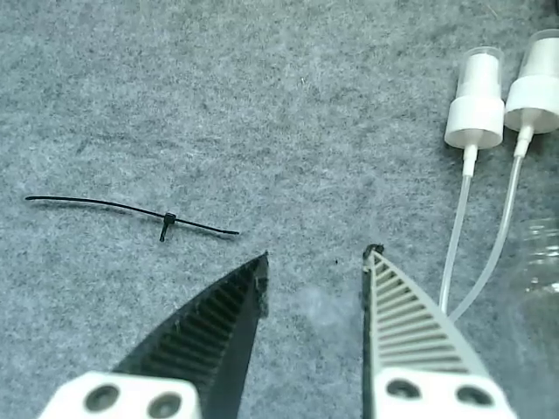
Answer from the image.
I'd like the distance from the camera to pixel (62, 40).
0.214 metres
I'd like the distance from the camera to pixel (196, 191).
0.194 metres
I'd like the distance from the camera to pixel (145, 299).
0.190 metres
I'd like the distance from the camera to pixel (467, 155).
0.170 metres
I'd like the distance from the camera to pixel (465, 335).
0.173 metres
